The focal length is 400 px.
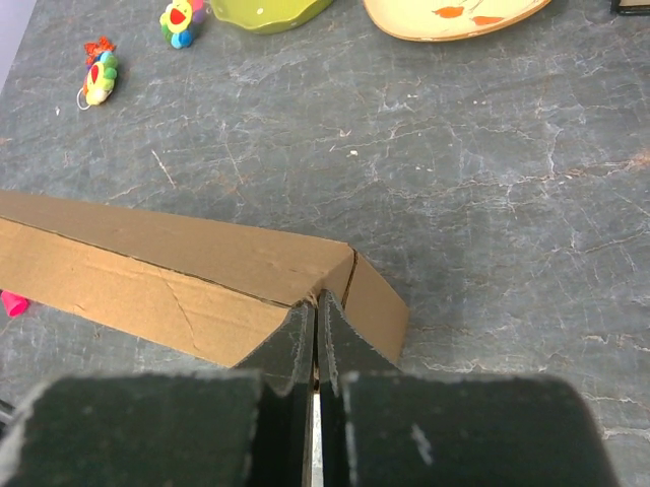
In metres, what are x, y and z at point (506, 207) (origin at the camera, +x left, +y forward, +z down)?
(-0.150, 0.324, -0.030)

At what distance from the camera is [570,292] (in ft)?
0.968

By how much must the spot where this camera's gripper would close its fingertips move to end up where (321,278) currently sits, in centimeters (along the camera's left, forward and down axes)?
(-0.1, 1.8, -0.6)

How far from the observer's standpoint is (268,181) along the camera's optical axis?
408mm

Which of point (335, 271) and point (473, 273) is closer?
point (335, 271)

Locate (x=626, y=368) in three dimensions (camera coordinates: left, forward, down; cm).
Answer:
(-21.1, 27.4, 8.7)

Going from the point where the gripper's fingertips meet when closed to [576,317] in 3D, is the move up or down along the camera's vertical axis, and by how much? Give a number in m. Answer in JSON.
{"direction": "down", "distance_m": 0.033}

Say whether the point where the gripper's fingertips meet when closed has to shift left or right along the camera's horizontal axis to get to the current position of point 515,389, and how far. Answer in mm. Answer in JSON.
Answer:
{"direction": "right", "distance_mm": 18}

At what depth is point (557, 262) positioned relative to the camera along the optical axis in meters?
0.303

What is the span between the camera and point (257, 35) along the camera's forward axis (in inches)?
18.06

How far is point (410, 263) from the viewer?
34.0 centimetres

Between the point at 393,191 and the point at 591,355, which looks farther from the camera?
the point at 393,191

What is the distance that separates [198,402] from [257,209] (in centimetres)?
38.0

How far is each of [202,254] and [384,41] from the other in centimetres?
31.6

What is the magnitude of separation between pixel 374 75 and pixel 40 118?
49.2 centimetres

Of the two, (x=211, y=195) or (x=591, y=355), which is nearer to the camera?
(x=591, y=355)

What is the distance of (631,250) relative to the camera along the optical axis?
0.944ft

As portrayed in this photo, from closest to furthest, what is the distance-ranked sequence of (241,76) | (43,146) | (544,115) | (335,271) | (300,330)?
(300,330) → (335,271) → (544,115) → (241,76) → (43,146)

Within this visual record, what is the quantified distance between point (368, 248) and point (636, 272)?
0.201 meters

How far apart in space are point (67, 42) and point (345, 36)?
0.446m

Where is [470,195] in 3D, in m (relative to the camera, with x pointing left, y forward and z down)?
(-0.125, 0.336, -0.042)

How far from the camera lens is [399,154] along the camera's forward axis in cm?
36.6

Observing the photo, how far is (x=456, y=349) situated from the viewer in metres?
0.313

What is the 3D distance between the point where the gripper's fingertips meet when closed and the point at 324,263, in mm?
33

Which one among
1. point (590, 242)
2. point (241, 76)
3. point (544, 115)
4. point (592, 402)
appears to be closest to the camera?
point (592, 402)

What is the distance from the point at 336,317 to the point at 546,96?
32.1cm

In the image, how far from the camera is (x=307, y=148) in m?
0.401
